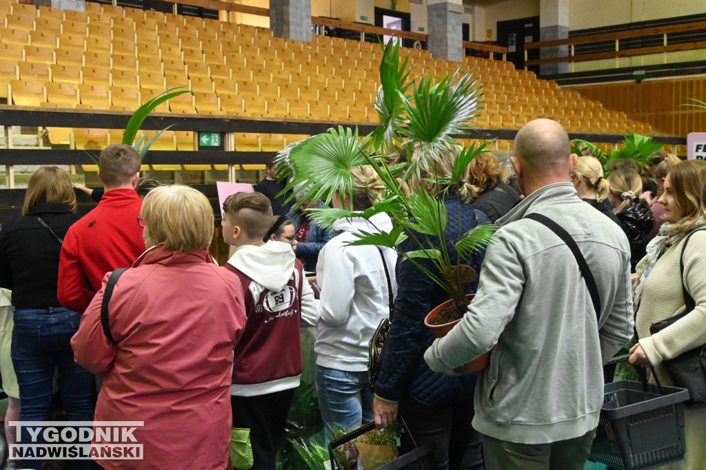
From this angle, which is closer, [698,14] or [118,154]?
[118,154]

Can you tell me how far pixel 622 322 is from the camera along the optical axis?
1760 millimetres

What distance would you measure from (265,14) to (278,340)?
11455 millimetres

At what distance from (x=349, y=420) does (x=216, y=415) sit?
2.84 feet

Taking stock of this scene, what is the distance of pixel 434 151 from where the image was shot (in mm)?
1734

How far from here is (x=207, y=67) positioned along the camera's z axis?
8625 millimetres

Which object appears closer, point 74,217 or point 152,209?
point 152,209

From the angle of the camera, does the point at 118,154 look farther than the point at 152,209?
Yes

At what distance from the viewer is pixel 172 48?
8.88 meters

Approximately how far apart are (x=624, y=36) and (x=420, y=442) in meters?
15.8

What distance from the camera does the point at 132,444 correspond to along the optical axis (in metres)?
1.72

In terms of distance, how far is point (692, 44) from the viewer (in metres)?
14.5

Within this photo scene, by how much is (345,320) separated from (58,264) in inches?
48.5

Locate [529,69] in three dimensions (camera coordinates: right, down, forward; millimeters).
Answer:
(4682, -4372, 17078)

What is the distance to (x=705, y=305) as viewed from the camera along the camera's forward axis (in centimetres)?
216

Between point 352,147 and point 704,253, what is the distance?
4.27ft

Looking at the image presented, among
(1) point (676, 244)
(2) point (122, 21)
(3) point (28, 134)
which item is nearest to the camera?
(1) point (676, 244)

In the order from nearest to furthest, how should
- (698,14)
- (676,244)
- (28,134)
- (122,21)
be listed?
(676,244), (28,134), (122,21), (698,14)

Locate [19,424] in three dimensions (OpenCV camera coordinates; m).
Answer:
(-1.40, 0.79, 2.70)

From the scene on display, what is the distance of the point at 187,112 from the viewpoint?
6.72 m

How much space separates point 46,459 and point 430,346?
1933 millimetres

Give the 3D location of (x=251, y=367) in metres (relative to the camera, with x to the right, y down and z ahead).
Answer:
(-0.34, 0.45, 2.19)

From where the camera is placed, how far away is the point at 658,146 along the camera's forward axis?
6527mm
